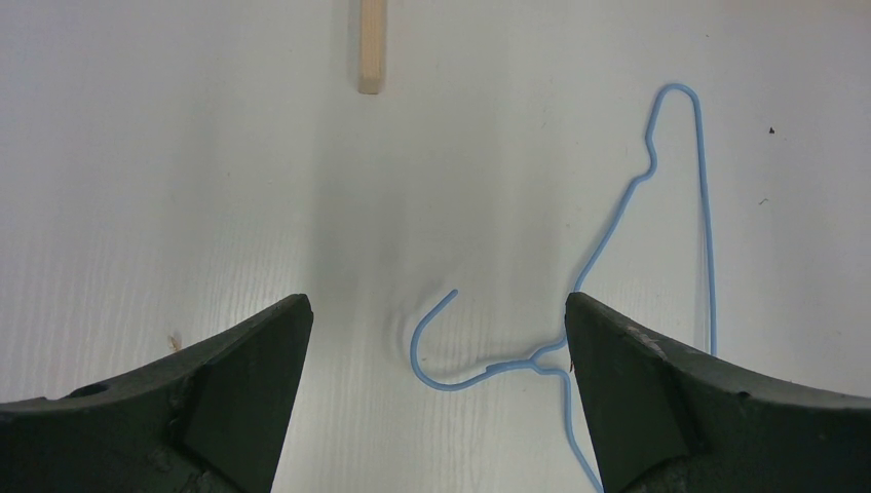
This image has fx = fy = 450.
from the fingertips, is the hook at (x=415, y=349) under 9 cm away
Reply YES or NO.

NO

